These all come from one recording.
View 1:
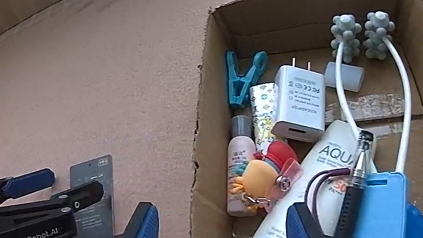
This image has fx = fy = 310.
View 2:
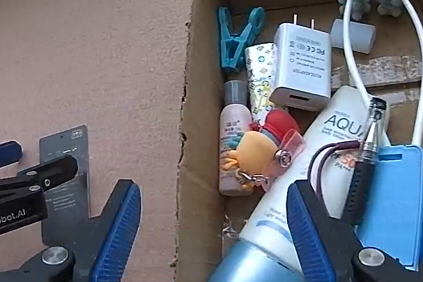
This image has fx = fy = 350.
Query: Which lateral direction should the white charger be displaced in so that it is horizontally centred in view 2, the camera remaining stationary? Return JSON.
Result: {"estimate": "left"}
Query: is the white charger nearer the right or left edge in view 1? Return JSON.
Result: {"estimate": "right"}
